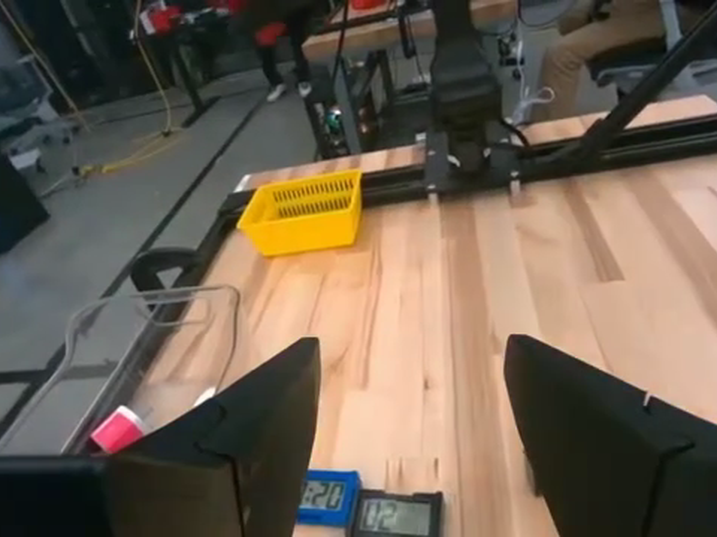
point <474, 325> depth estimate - 0.454 metres
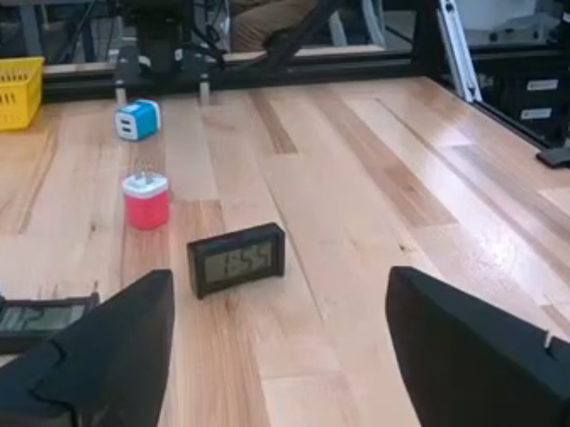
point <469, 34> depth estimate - 0.851 metres
